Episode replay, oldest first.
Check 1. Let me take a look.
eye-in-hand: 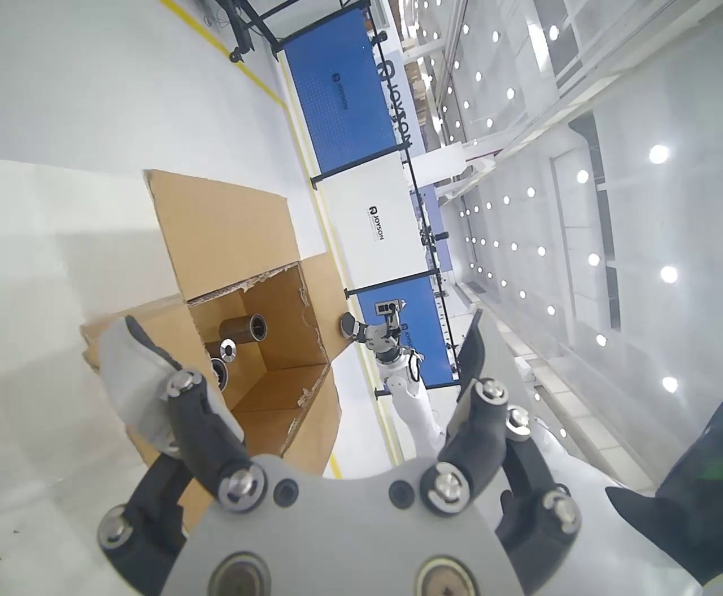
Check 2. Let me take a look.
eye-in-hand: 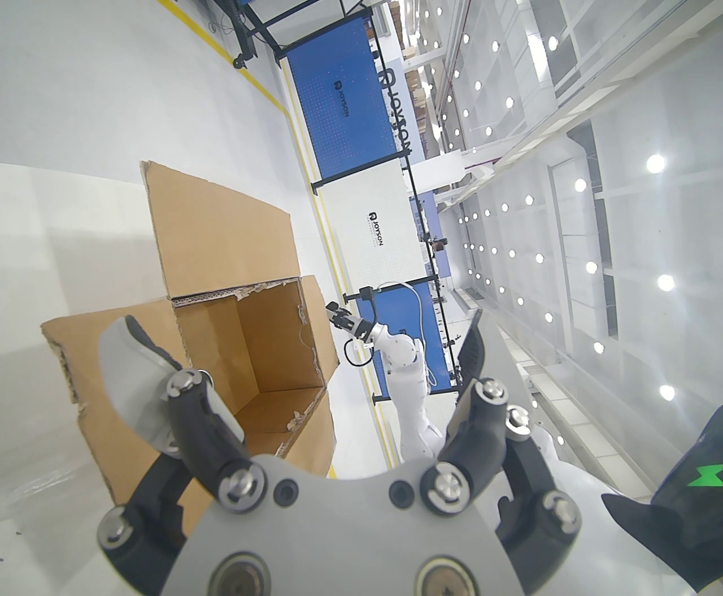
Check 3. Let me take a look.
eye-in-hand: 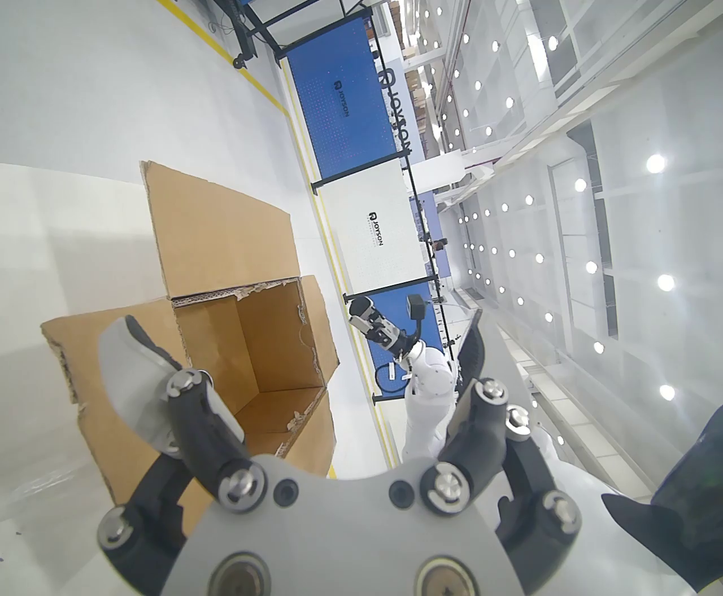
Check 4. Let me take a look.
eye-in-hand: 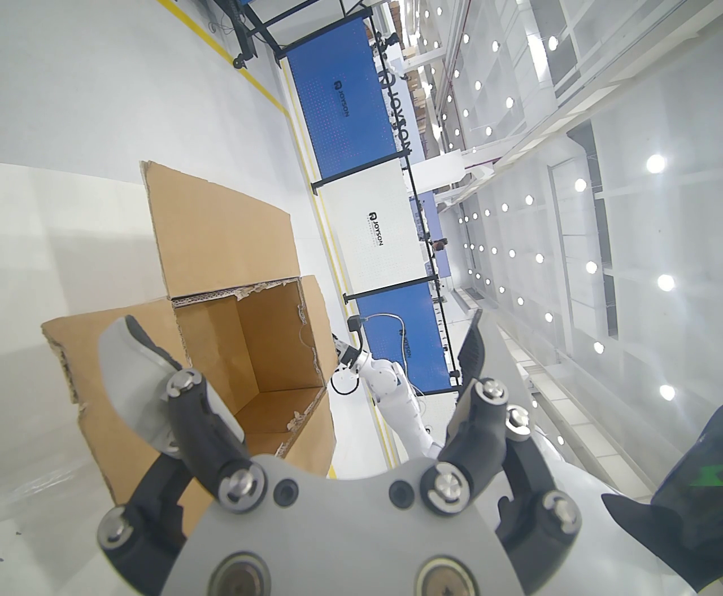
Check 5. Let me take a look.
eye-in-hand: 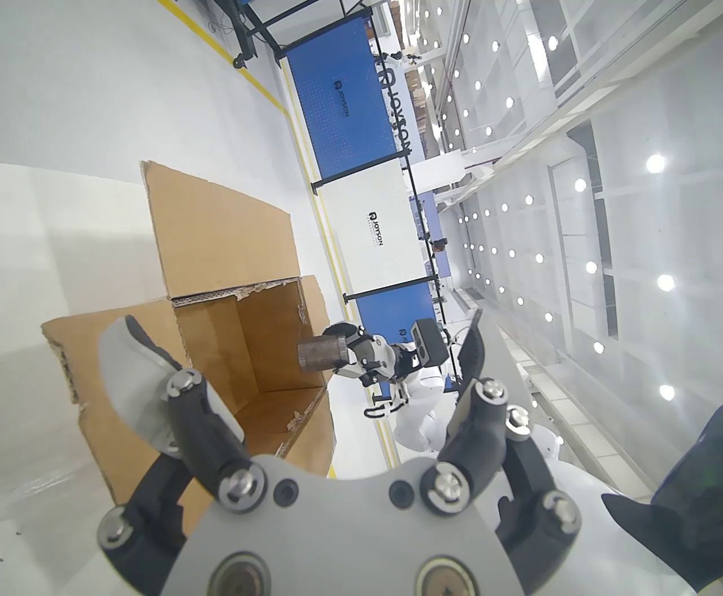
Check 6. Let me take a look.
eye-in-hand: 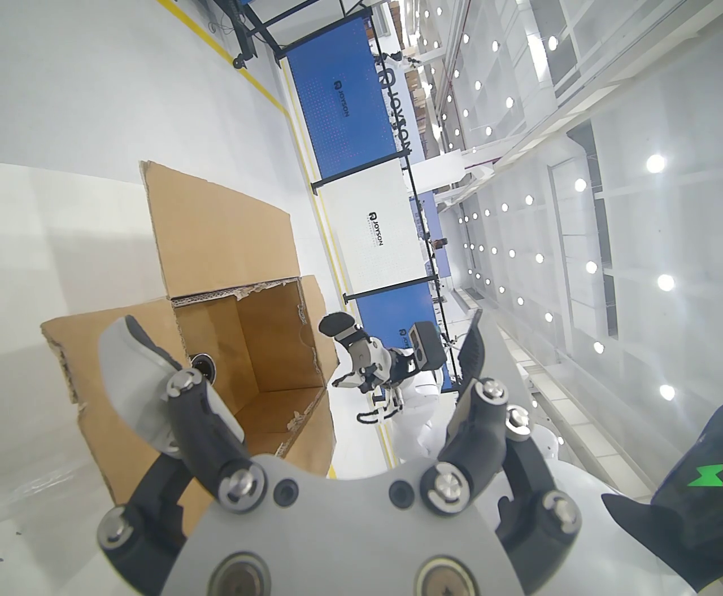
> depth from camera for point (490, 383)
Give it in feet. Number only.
0.3
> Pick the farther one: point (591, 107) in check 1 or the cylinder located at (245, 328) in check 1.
point (591, 107) in check 1
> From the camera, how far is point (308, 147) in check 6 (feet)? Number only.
9.9
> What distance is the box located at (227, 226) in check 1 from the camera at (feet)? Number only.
1.0
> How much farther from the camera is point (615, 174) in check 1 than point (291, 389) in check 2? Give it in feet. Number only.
10.6
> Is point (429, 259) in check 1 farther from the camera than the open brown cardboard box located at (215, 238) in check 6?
Yes
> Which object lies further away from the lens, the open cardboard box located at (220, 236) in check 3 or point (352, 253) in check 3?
point (352, 253) in check 3
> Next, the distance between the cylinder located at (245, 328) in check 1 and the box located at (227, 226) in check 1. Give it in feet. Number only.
0.7
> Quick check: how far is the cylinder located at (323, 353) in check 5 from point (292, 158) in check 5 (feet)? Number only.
9.5
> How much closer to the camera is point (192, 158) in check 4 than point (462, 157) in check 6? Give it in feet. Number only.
13.8
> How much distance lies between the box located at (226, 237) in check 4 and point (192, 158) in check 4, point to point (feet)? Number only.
4.7
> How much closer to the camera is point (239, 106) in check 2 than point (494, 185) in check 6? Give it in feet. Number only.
15.4
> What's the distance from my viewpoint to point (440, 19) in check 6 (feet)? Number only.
18.0
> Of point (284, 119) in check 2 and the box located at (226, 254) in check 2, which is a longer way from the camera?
point (284, 119) in check 2
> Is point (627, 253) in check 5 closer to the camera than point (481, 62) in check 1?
Yes
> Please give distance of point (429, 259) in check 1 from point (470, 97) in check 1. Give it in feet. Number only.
18.7
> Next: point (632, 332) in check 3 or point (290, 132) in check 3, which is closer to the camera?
point (290, 132) in check 3
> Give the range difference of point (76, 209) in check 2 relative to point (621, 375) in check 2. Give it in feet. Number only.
-13.1
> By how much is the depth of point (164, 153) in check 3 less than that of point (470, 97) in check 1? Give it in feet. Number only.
16.2
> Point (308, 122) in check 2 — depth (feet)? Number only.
9.7
